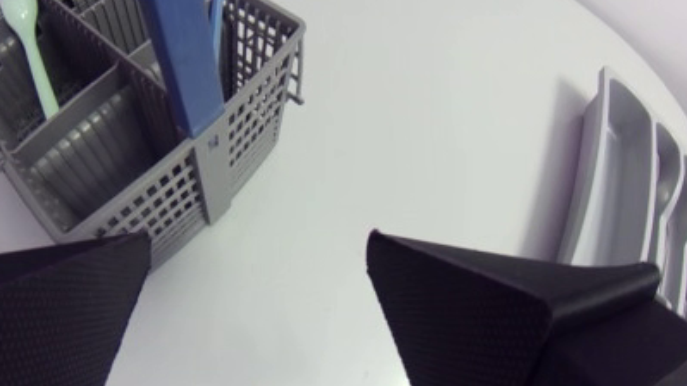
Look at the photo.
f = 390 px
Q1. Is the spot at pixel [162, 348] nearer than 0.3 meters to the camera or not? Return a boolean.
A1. True

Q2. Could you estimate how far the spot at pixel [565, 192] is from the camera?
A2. It's 0.332 meters away.

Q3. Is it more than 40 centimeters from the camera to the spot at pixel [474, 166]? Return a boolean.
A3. False

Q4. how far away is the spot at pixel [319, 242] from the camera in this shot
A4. Its depth is about 0.262 meters.

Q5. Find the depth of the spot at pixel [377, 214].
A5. That's 0.280 meters.

